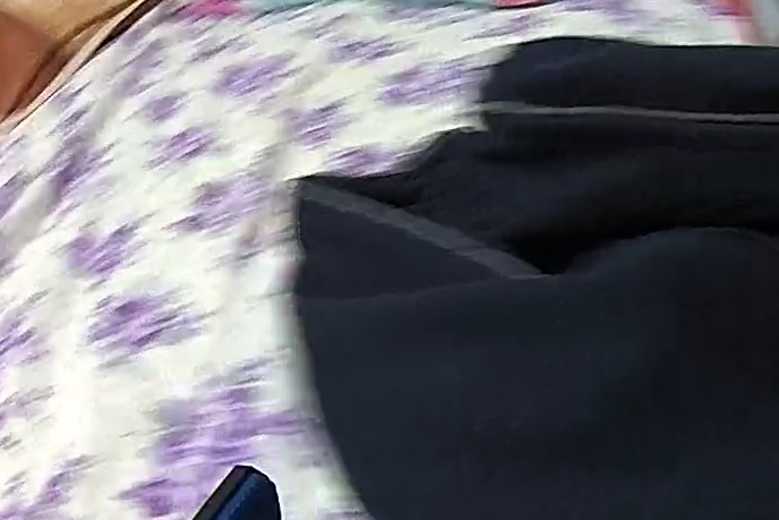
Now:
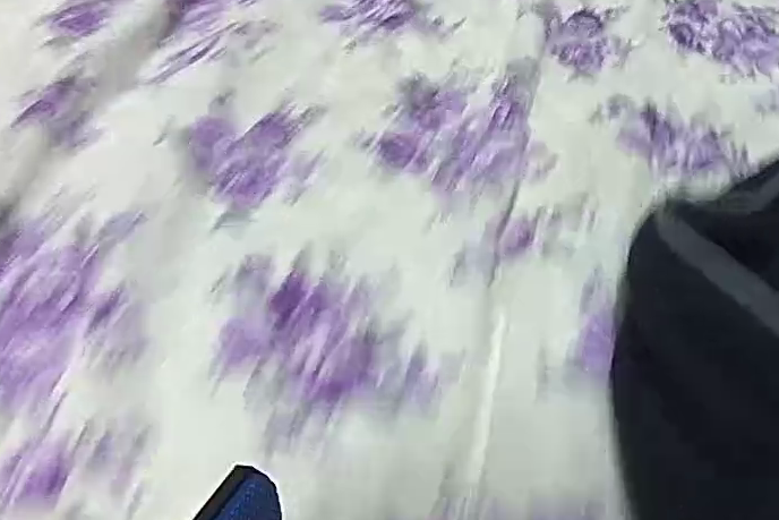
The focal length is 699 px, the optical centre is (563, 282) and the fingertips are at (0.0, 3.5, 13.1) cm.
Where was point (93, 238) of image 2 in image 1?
[18, 314]
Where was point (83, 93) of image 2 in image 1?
[3, 244]
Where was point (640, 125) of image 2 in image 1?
[351, 161]
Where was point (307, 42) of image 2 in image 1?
[138, 183]
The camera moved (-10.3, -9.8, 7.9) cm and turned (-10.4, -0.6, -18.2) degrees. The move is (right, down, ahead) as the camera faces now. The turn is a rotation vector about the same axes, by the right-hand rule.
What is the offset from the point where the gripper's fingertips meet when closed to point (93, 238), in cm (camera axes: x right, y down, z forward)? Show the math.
In image 1: (18, 314)
Lens distortion: too large to triangulate
Depth by eye ≈ 17.0 cm
Right of the camera ≈ -13.7 cm
Down from the camera ≈ -1.3 cm
From the fingertips = (right, down, depth) - fingertips = (-13.7, -1.3, 17.0) - (0.0, 3.5, 13.1) = (-13.7, -4.8, 3.9) cm
Between the fingers? no
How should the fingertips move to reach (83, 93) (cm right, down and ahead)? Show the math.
In image 1: (3, 244)
Lens distortion: too large to triangulate
Depth by eye ≈ 19.4 cm
Right of the camera ≈ -16.7 cm
Down from the camera ≈ -6.6 cm
From the fingertips = (right, down, depth) - fingertips = (-16.7, -6.6, 19.4) - (0.0, 3.5, 13.1) = (-16.7, -10.1, 6.3) cm
Between the fingers? no
